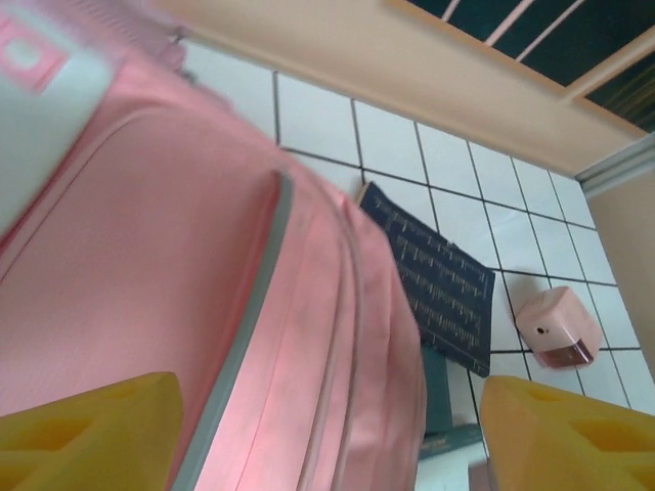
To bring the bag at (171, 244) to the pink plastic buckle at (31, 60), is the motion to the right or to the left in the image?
Left.

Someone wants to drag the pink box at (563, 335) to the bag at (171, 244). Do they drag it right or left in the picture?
Left.

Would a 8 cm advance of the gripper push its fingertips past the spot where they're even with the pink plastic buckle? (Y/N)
N.

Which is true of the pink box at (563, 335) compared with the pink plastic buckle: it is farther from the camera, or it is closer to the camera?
Farther.

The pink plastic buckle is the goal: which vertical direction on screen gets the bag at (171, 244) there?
Up.

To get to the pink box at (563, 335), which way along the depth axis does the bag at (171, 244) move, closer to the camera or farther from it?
Farther.

